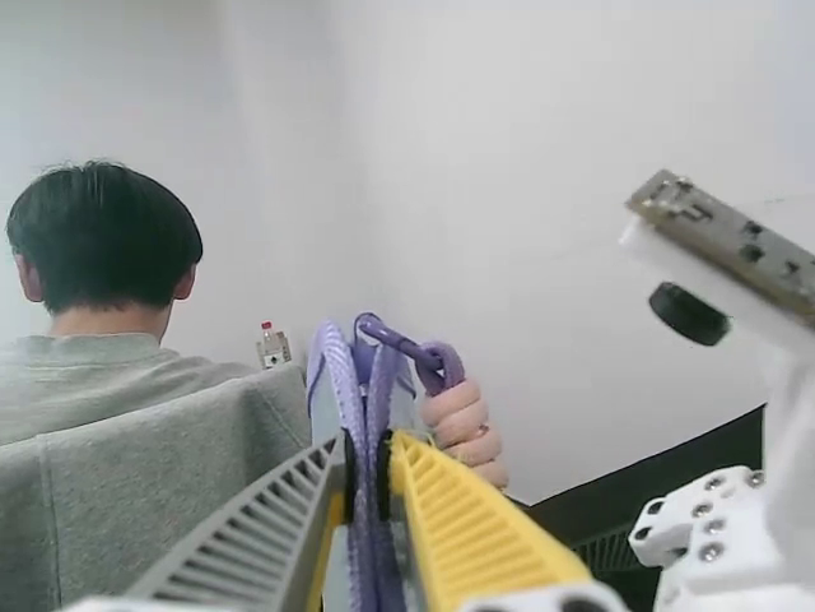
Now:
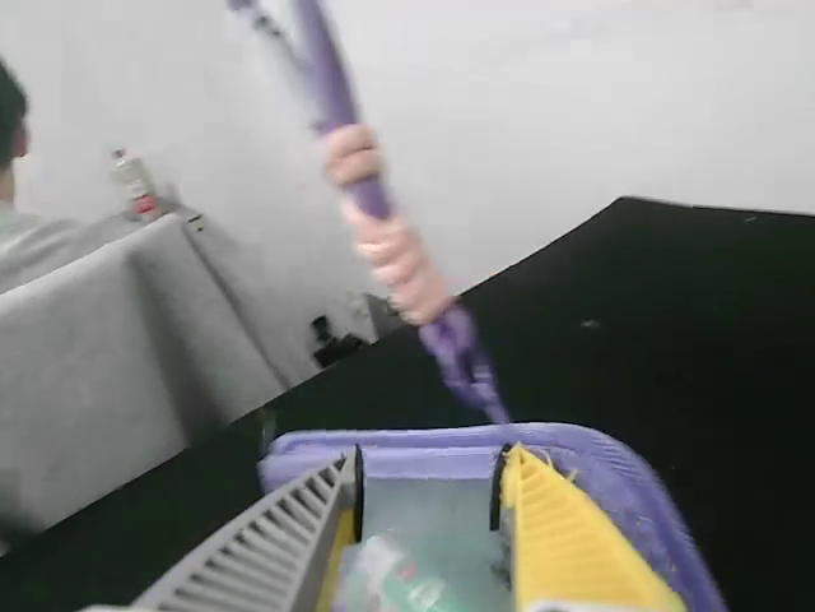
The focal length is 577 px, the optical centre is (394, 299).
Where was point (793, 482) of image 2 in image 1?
out of view
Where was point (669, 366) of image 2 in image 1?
out of view
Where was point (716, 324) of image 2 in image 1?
out of view
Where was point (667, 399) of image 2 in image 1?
out of view
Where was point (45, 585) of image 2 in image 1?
out of view
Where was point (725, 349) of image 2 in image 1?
out of view
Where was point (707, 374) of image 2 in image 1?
out of view
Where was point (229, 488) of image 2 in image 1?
out of view
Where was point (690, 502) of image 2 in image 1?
out of view
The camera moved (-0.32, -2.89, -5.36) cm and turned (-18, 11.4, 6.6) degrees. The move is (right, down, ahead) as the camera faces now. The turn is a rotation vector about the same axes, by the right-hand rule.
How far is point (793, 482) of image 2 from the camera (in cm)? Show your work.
Match in image 1: out of view, so can't triangulate
Depth by eye ≈ 32.4 cm
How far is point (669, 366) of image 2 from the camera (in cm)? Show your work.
Match in image 1: out of view, so can't triangulate
Depth by eye ≈ 43.4 cm
